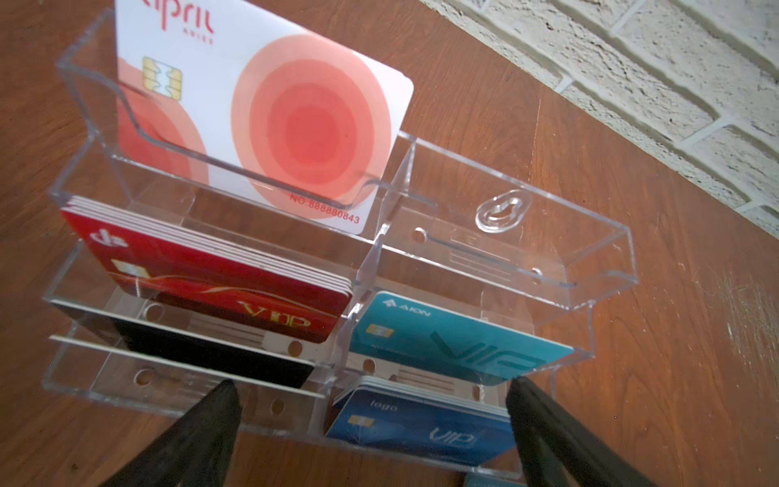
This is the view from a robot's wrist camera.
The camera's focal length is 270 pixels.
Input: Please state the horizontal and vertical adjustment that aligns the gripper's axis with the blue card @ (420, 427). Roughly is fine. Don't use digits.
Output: Right two centimetres and down four centimetres.
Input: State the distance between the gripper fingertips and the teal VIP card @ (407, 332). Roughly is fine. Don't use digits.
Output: Three centimetres.
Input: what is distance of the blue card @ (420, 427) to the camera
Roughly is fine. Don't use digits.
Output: Twelve centimetres.
